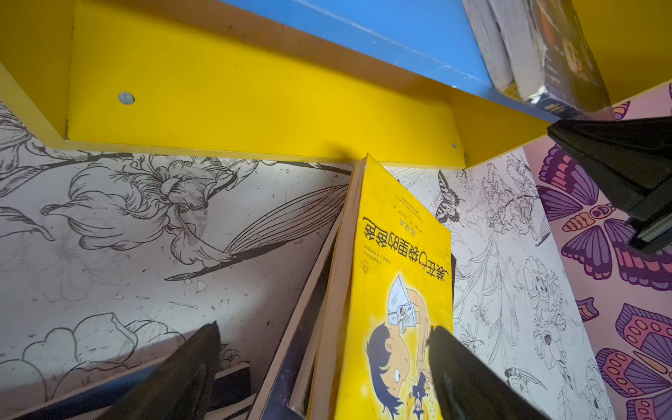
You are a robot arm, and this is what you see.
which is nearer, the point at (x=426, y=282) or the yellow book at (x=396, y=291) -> yellow book at (x=396, y=291)
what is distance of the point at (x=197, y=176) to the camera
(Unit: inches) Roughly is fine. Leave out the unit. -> 8
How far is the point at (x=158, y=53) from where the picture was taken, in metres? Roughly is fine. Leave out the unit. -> 0.20
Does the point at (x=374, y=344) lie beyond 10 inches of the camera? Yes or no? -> no
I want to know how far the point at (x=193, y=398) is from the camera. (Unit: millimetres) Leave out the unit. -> 81
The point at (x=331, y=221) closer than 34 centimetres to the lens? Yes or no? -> yes
